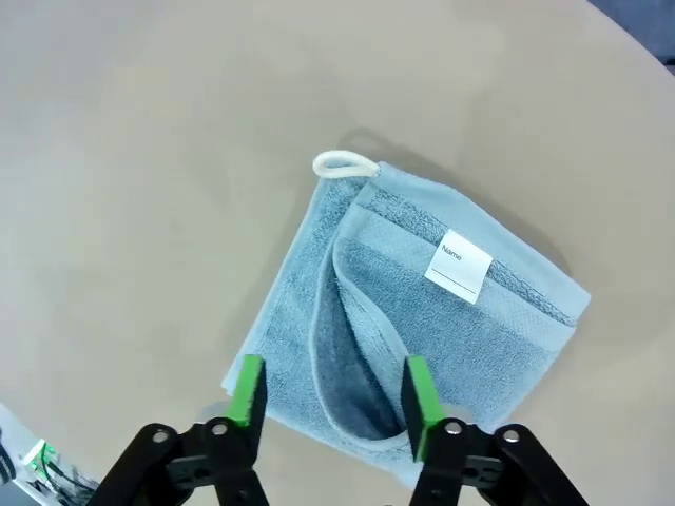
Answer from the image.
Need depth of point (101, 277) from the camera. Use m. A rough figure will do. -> 0.25
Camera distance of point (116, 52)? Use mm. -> 201
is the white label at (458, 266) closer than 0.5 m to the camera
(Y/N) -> Y
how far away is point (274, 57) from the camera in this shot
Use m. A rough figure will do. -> 0.20
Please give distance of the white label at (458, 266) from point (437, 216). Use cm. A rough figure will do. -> 3
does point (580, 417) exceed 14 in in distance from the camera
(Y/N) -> N
